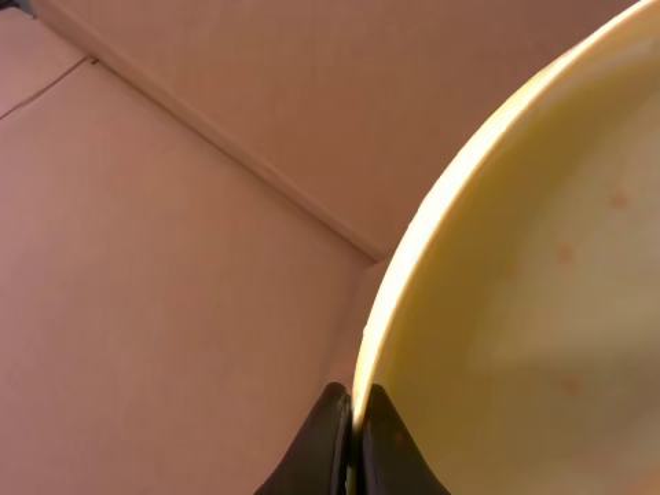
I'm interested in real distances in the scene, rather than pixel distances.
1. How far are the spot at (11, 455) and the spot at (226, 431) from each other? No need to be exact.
25 centimeters
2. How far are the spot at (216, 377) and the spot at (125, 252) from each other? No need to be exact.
23 centimeters
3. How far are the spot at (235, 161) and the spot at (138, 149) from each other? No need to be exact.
16 centimeters
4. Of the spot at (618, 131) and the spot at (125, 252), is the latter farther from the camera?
yes
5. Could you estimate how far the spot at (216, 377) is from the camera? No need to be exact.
68 centimeters
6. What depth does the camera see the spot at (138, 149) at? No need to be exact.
74 centimeters
